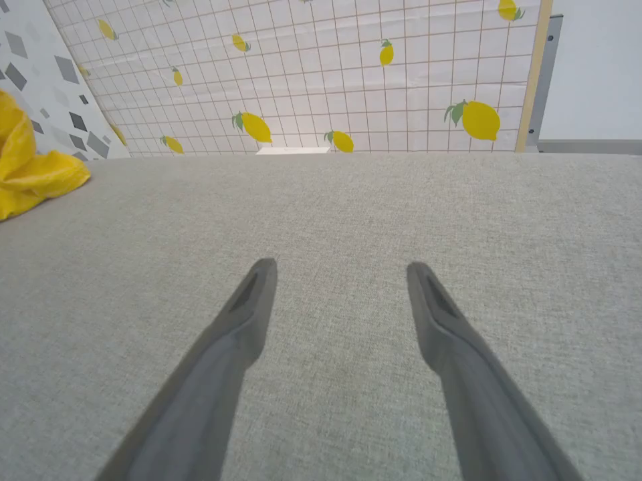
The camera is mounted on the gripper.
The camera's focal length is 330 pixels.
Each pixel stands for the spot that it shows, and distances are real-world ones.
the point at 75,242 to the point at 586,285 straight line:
37cm
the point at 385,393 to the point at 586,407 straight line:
8cm
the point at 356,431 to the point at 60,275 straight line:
25cm
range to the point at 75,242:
29cm
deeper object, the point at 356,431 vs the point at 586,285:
the point at 586,285
